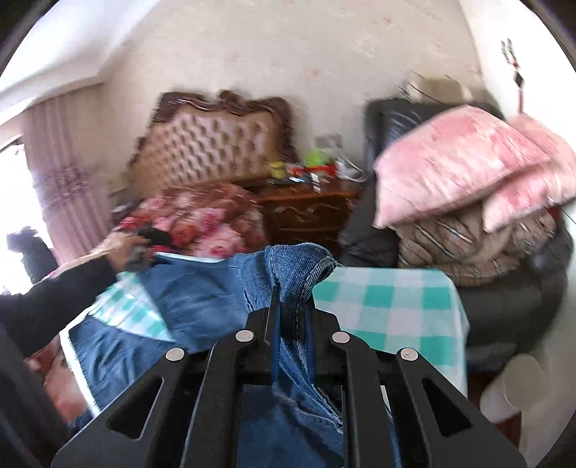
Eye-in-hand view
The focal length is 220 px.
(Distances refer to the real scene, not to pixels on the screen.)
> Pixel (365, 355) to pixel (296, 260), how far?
I get 2.8 inches.
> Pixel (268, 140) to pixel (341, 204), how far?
I get 27.3 inches.
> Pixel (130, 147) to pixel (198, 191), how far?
I get 57.0 inches.
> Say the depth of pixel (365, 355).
It's 2.6 inches away.
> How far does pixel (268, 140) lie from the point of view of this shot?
It's roughly 53.1 inches from the lens.
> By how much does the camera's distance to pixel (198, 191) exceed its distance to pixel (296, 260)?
Something like 56.0 inches.
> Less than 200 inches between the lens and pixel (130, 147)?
Yes.
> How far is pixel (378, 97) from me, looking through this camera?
Pixel (378, 97) sits about 40.5 inches away.
